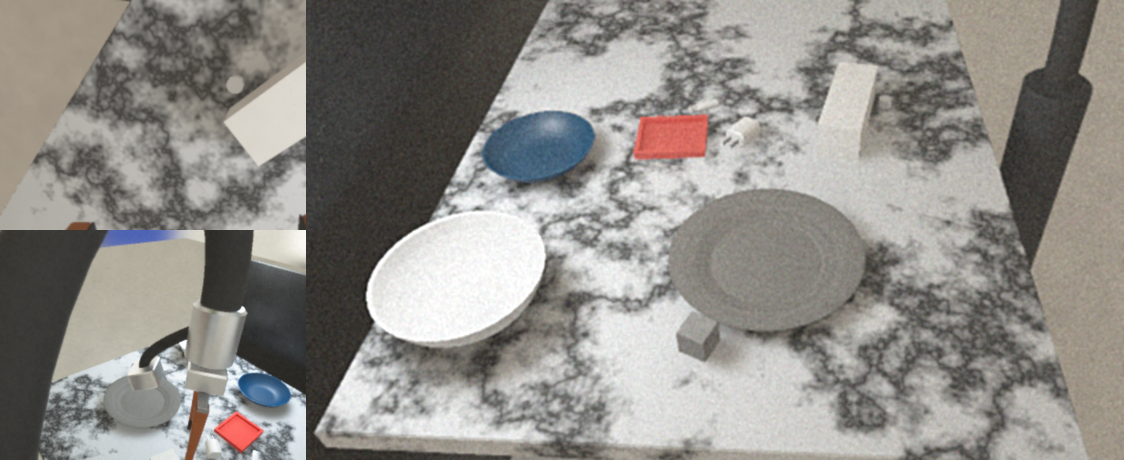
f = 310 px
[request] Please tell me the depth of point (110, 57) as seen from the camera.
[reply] Approx. 351 mm
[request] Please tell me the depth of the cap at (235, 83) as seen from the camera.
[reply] Approx. 300 mm
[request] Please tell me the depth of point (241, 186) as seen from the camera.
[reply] Approx. 338 mm
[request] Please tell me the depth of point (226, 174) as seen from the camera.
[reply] Approx. 341 mm
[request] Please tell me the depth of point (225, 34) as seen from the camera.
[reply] Approx. 302 mm
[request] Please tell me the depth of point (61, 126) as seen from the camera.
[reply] Approx. 396 mm
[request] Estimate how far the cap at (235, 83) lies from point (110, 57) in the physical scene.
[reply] Approx. 134 mm
